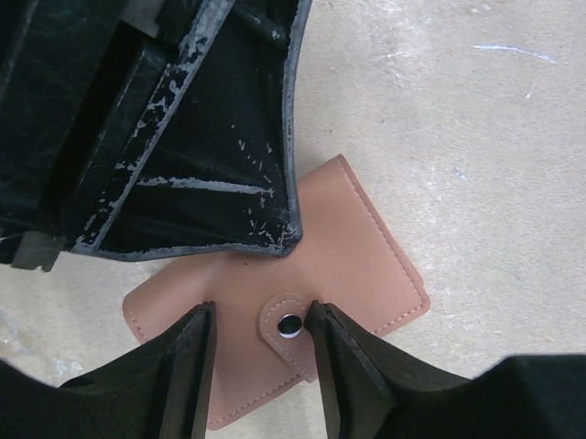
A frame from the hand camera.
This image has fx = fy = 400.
The scene depth at the surface at (145, 53) is 2.6 inches.
The scene depth at the surface at (218, 203) is 4.5 inches.
The scene depth at the surface at (283, 200) is 5.0 inches.
The scene depth at the surface at (239, 373) is 6.2 inches.
The scene depth at the surface at (343, 297) is 6.1 inches.
The scene depth at the surface at (388, 336) is 7.3 inches.
